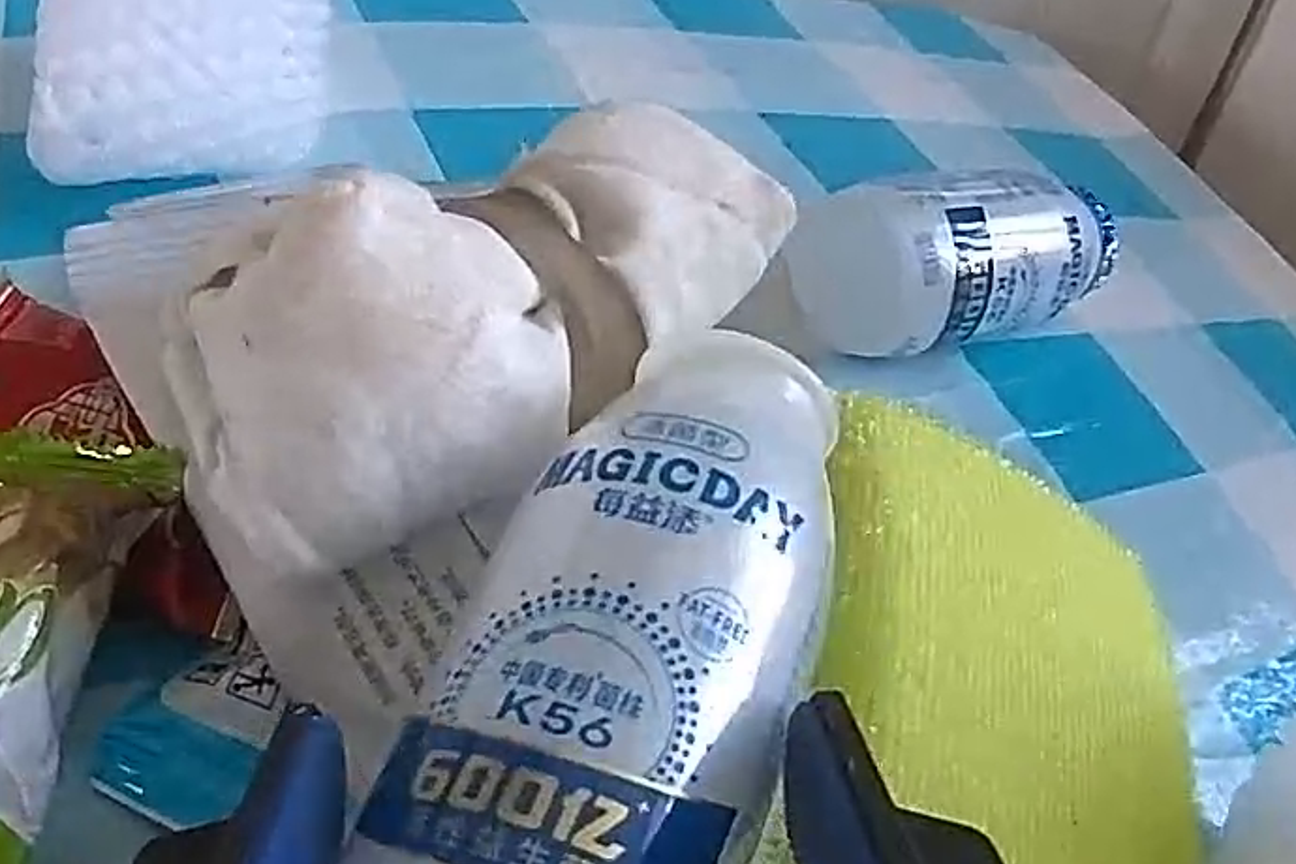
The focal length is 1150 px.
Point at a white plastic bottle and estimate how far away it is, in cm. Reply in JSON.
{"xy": [556, 825], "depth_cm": 10.6}
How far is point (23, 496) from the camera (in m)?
0.157
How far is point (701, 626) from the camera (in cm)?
11.8
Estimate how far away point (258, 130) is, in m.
0.246
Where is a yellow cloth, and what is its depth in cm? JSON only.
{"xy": [994, 639], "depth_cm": 16.4}
